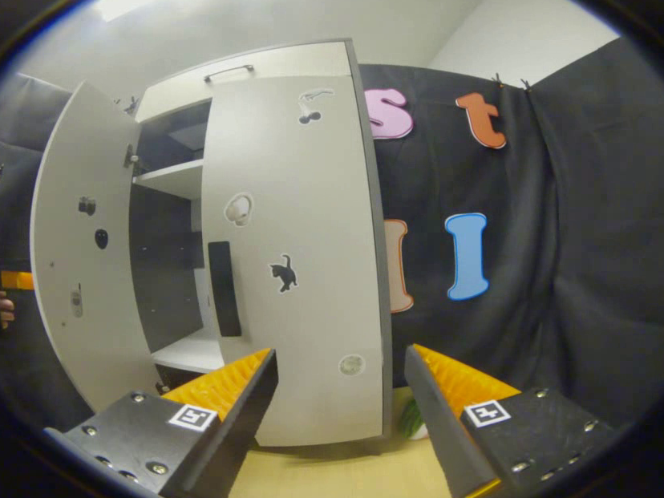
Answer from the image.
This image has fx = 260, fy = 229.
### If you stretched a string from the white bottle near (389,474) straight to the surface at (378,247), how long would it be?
Not in the image.

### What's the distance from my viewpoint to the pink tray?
Not in this picture.

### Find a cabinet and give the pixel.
(241,78)

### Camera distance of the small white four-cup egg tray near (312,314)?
Not in this picture.

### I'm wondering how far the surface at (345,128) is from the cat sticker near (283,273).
Around 284 millimeters.

